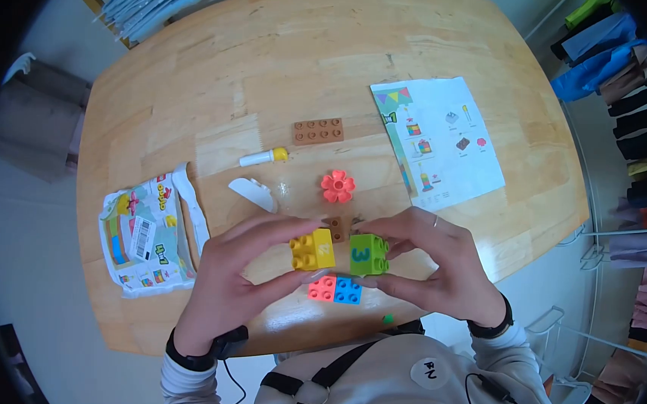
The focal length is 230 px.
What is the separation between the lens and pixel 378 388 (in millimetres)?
156

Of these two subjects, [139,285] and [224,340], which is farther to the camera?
[139,285]

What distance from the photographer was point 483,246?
0.934 feet

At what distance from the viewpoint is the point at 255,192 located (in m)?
0.264

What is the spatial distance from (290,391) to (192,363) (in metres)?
0.109

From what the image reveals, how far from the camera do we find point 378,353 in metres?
0.209

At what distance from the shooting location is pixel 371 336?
0.284 metres

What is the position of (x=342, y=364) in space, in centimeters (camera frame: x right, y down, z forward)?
(1.8, 16.9, 19.9)

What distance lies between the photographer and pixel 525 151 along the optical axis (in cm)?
30.0

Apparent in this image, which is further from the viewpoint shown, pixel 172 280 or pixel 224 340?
pixel 172 280

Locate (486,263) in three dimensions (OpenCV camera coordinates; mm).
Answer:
(249, 92, 283)

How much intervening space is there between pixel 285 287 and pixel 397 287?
9.0 cm

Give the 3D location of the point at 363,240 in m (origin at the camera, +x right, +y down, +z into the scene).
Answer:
(0.031, 0.030, 0.178)

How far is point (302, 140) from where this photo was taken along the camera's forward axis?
295 millimetres

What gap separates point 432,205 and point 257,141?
0.833 feet

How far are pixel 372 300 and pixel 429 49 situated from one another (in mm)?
435

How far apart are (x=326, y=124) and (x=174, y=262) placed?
281mm

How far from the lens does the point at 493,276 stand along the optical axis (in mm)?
278

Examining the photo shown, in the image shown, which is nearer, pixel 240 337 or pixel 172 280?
pixel 240 337

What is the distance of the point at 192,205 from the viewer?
292 millimetres

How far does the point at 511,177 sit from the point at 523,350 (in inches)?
10.79
